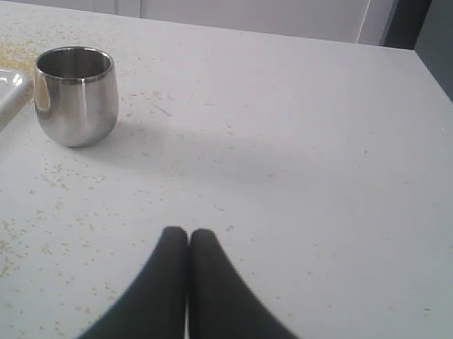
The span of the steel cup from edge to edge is 2.9in.
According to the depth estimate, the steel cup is 15.2in from the camera.
